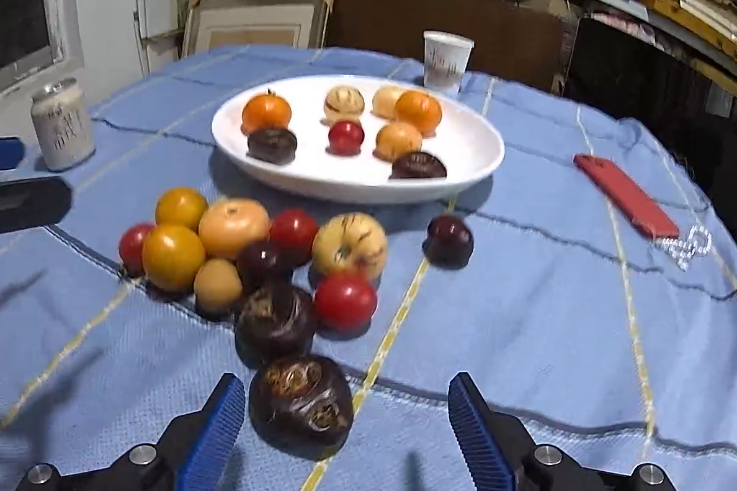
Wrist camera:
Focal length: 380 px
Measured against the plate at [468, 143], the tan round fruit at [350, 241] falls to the left in the image.
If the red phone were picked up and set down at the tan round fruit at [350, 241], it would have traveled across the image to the left.
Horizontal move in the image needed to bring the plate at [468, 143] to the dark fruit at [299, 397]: left.
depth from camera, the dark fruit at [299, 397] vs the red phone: closer
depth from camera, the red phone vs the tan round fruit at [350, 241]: farther
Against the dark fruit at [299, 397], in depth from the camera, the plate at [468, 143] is farther.
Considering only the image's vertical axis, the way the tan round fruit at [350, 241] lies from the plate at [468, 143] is down.
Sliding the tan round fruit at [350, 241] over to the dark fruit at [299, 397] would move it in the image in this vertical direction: down.
